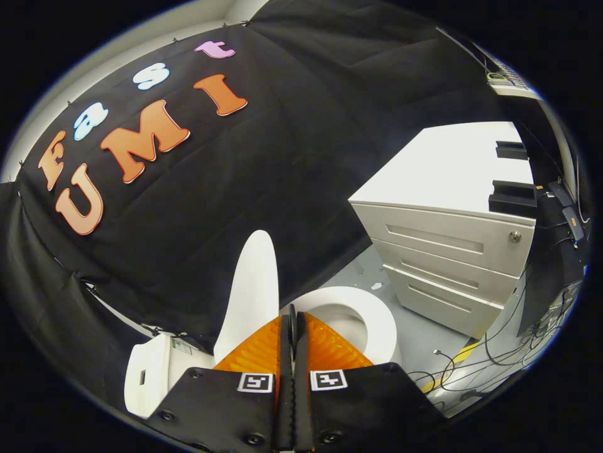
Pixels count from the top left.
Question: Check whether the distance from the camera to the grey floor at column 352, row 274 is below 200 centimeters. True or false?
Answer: true

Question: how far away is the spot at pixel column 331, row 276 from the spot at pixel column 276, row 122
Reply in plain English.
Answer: My estimate is 120.8 centimeters.

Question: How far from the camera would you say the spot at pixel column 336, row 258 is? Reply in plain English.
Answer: Roughly 141.0 centimeters.

